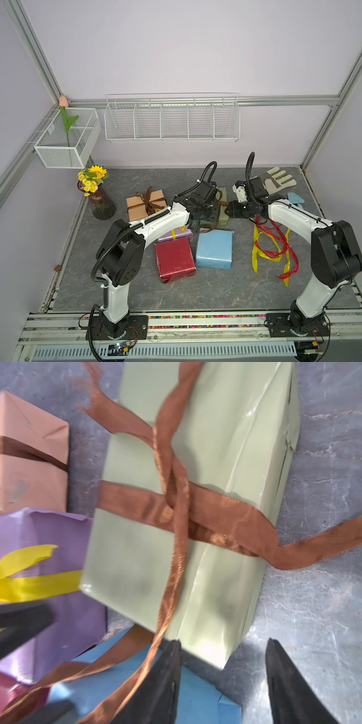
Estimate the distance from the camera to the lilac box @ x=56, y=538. 8.5 in
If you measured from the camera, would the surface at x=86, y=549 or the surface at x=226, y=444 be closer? the surface at x=226, y=444
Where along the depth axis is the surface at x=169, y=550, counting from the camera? 5.4 in
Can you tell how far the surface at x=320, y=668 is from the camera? 5.4 in
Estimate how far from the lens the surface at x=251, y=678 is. 6.5 in
